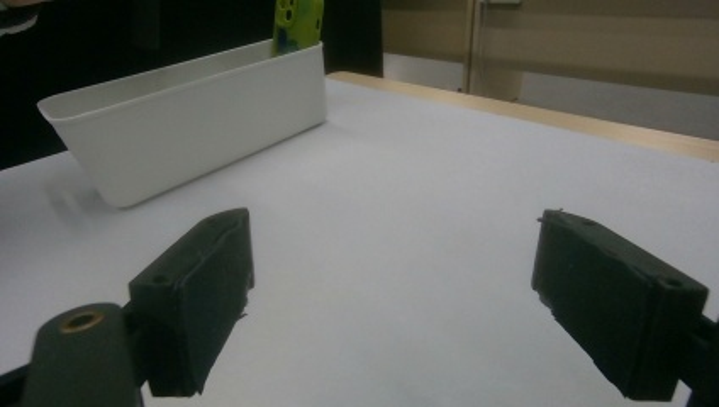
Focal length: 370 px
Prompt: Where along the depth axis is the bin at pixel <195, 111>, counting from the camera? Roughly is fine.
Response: 345 mm

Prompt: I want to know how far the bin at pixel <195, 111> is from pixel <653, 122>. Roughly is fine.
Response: 2033 mm

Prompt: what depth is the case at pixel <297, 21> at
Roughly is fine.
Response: 432 mm

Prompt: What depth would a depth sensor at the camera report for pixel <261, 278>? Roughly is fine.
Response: 255 mm

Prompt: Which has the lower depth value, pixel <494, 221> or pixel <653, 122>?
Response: pixel <494, 221>

